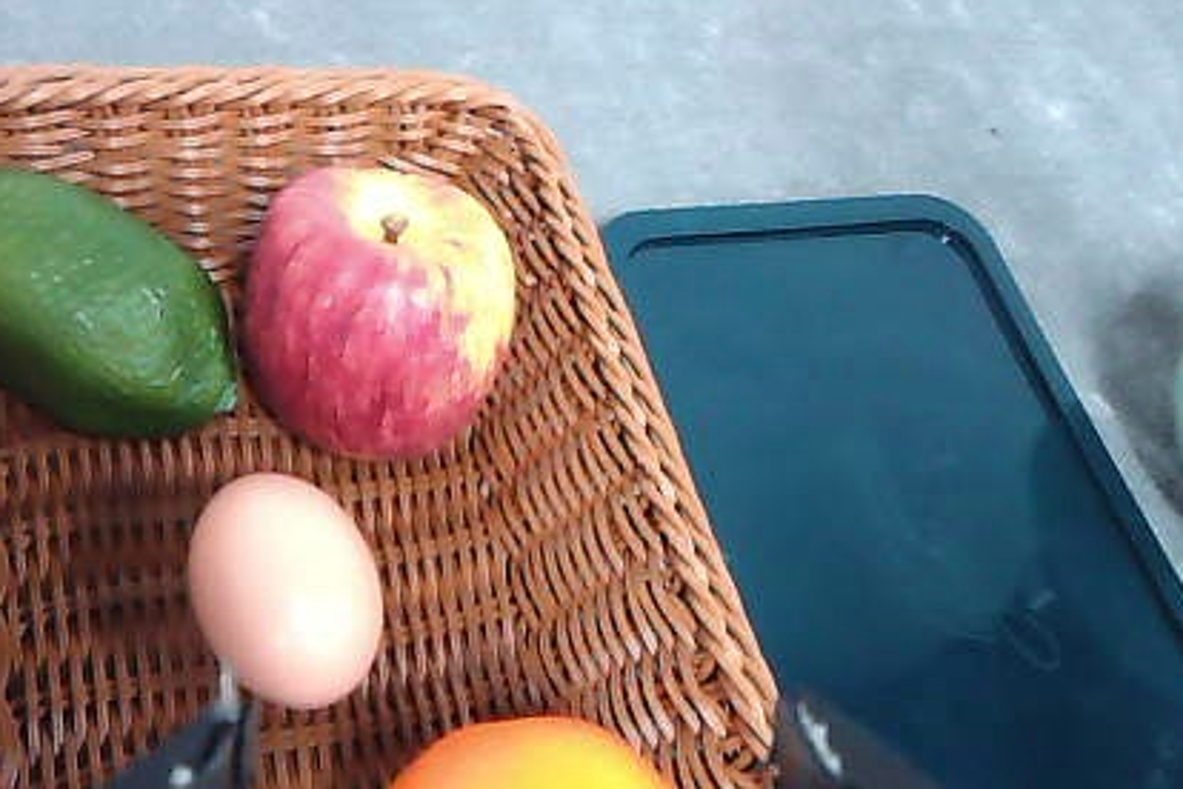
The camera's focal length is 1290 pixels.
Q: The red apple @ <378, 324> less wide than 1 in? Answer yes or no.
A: No
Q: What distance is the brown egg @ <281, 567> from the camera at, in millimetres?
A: Its depth is about 301 mm.
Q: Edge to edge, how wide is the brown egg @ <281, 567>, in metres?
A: About 0.045 m across.
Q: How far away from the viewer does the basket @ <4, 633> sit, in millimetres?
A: It's 311 mm away.
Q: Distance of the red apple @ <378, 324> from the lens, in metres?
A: Somewhere near 0.311 m.
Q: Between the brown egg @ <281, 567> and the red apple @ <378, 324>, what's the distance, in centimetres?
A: approx 6.2 cm
